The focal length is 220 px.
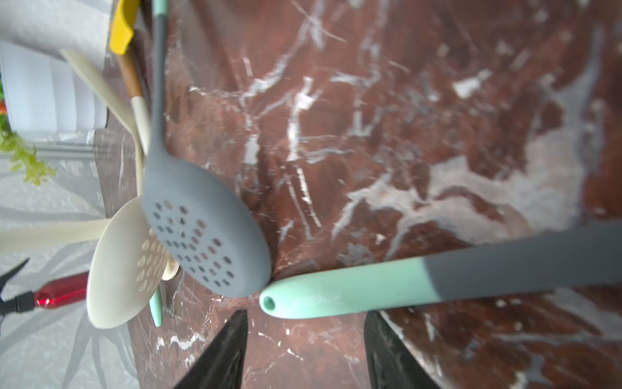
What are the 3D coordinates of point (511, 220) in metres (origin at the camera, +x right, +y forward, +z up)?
(0.066, 0.070, -0.007)

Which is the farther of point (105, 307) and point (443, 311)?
point (105, 307)

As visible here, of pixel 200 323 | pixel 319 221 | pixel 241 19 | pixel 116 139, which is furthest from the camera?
pixel 116 139

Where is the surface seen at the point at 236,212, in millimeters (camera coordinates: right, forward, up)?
(-35, 115, -8)

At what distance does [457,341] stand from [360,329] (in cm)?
4.1

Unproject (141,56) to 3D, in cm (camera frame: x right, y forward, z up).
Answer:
(-20.0, 26.9, 16.0)

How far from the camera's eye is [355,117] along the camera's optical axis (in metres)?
0.100

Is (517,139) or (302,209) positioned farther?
(302,209)

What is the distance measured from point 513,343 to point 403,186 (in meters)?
0.059

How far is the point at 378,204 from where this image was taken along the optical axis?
3.81 inches

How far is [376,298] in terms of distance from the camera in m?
0.089

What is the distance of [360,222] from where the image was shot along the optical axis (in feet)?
0.339

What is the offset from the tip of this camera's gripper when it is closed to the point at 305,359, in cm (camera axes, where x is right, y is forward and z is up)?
(0.1, 3.8, -4.2)

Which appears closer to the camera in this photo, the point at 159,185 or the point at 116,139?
the point at 159,185

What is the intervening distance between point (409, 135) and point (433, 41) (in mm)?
31

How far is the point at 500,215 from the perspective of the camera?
0.071 m

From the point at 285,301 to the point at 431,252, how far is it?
0.261ft

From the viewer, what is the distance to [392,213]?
0.307 ft

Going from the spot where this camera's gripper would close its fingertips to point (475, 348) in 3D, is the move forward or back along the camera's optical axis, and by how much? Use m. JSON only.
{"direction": "back", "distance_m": 0.017}

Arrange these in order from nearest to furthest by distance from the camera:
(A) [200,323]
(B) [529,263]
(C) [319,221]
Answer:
1. (B) [529,263]
2. (C) [319,221]
3. (A) [200,323]

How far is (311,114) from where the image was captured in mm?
116

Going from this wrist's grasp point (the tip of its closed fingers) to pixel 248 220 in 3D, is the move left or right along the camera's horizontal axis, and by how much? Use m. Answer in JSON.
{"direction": "left", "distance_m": 0.030}

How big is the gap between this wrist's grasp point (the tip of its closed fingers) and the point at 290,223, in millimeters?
52

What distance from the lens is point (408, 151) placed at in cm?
8.7

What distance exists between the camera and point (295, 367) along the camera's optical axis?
0.458 ft

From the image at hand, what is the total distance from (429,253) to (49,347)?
28.22 inches

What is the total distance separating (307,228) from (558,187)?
9.6cm
